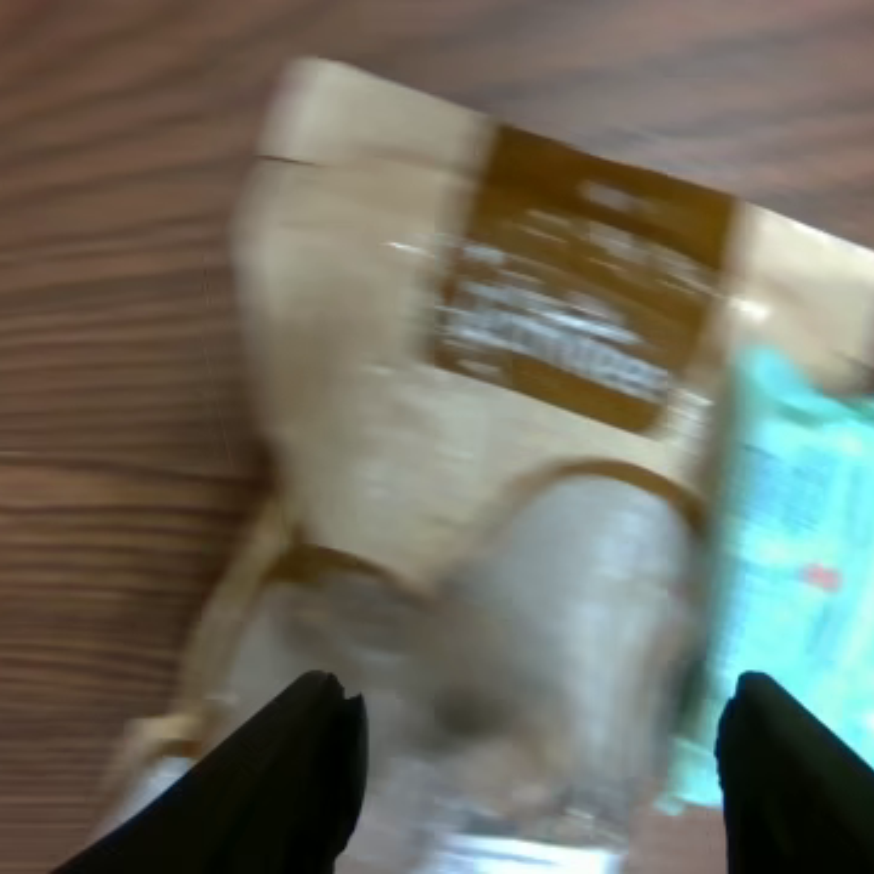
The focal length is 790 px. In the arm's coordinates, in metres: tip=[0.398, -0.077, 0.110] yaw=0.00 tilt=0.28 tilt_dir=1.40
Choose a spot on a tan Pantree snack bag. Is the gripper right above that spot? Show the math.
Tan Pantree snack bag: pixel (508, 292)
Spot straight below the gripper: (492, 518)
Offset right in the picture ≈ 0.003 m
Offset up in the picture ≈ 0.051 m
Picture right, in the arm's axes = (cos(yaw), sin(yaw)) = (cos(0.00), sin(0.00)) = (1.000, 0.000)
Picture up, in the arm's axes = (-sin(yaw), cos(yaw)) = (0.000, 1.000)
Move = offset right · picture right + offset up · picture up = 0.003 · (1.000, 0.000) + 0.051 · (0.000, 1.000) = (0.003, 0.051) m
Goal = tip + move = (0.398, -0.077) + (0.003, 0.051) = (0.401, -0.026) m
Distance to move = √(0.003² + 0.051²) = 0.051 m
Lined up (within 0.02 m)? 0.051 ≥ 0.02, so no
